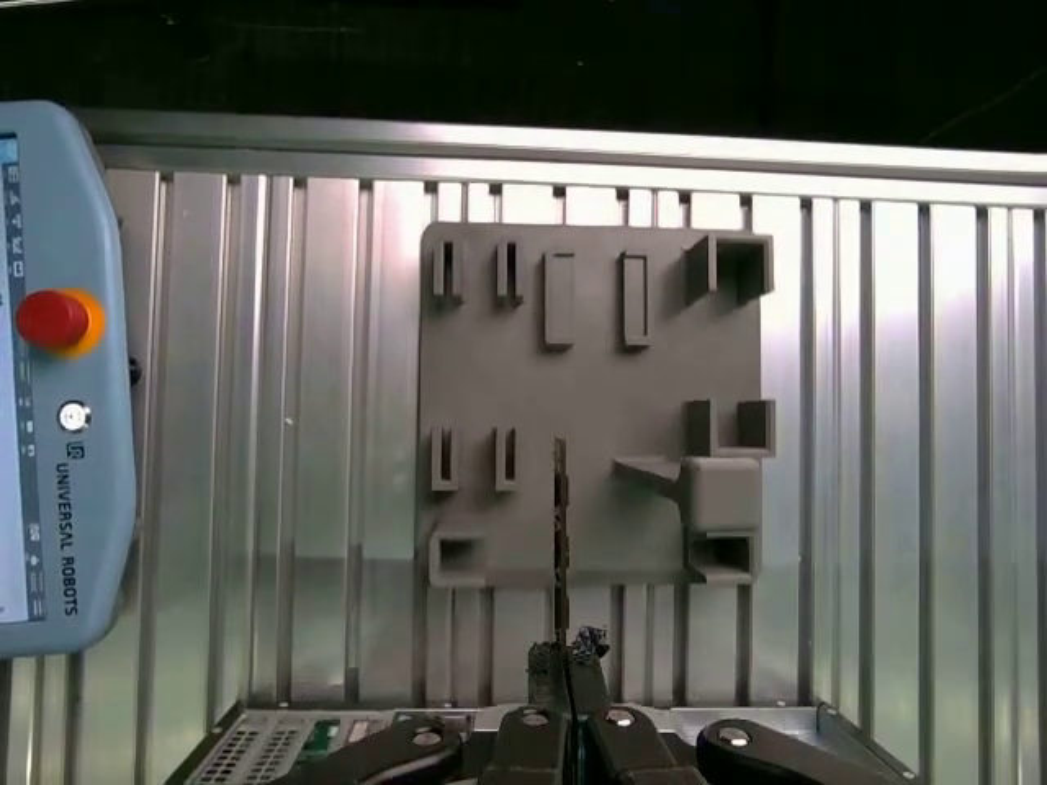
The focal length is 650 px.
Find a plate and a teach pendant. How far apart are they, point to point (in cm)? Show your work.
Plate: at (589, 376), depth: about 38.9 cm
Teach pendant: at (49, 376), depth: about 33.6 cm
Difference across the image: about 28.8 cm
Depth difference = 38.9 - 33.6 = 5.3 cm
Total distance = sqrt(difference across the image^2 + depth difference^2) = sqrt(28.8^2 + 5.3^2) = 29.3 cm
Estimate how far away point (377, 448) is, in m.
0.387
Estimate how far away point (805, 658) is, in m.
0.399
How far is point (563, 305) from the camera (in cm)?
38.2
